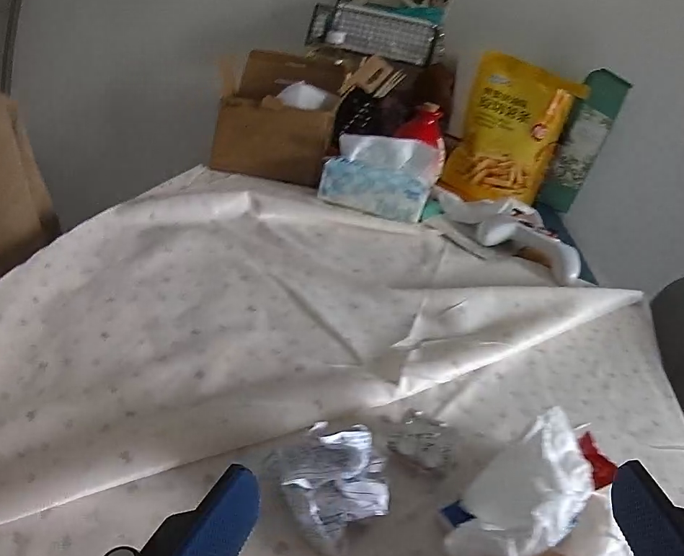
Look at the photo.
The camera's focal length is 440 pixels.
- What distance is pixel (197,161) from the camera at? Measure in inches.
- 44.7 in
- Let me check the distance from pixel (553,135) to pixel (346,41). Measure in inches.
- 17.6 in
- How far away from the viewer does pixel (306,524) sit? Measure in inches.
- 7.6 in
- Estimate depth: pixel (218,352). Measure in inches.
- 12.1 in
